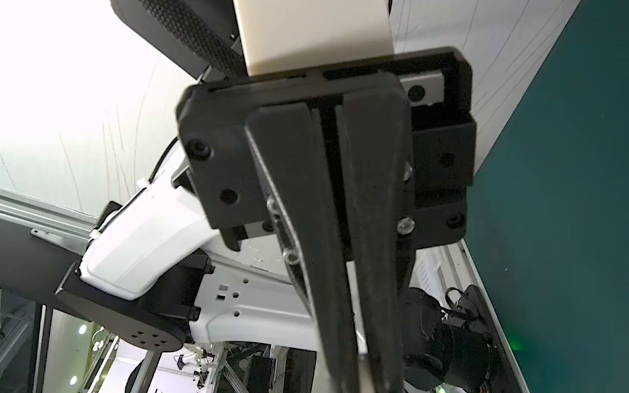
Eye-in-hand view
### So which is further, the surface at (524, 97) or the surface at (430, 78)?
I think the surface at (524, 97).

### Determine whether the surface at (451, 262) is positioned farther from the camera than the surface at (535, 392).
Yes.

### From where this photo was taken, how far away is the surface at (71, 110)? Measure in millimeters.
Close to 694 mm.

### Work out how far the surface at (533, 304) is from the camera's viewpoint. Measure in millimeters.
Its depth is about 434 mm.

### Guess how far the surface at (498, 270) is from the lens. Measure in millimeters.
Maybe 507 mm.

